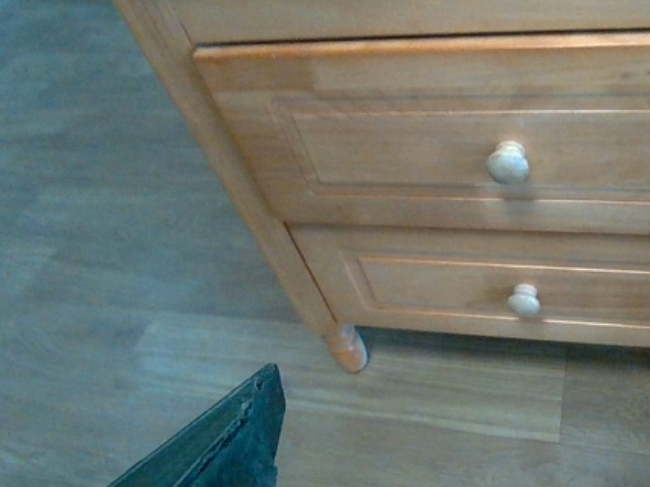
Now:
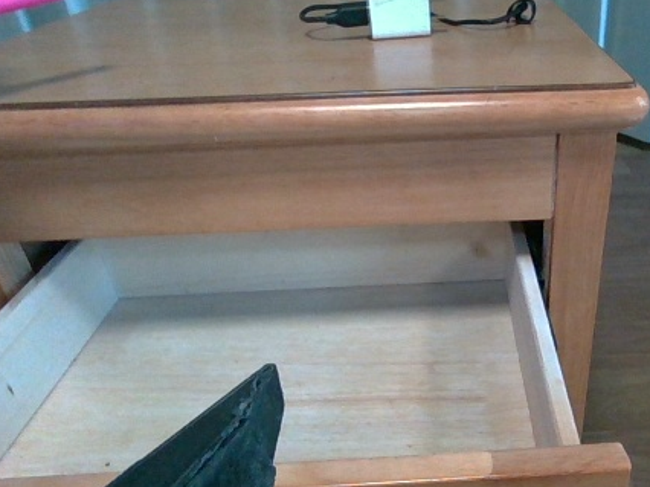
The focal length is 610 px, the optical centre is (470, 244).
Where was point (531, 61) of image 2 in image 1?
out of view
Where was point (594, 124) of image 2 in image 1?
out of view
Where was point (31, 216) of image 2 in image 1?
[237, 11]
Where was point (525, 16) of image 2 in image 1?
out of view
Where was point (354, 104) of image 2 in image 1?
out of view
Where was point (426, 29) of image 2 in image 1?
out of view
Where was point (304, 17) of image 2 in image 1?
out of view
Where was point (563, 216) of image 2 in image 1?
out of view
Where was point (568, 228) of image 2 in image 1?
out of view
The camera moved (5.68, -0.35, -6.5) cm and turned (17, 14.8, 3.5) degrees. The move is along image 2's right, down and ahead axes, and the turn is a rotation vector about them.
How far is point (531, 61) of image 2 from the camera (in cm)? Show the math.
In image 1: out of view, so can't triangulate
Depth by eye ≈ 41.6 cm
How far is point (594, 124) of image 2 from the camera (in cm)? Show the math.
In image 1: out of view, so can't triangulate
Depth by eye ≈ 36.5 cm
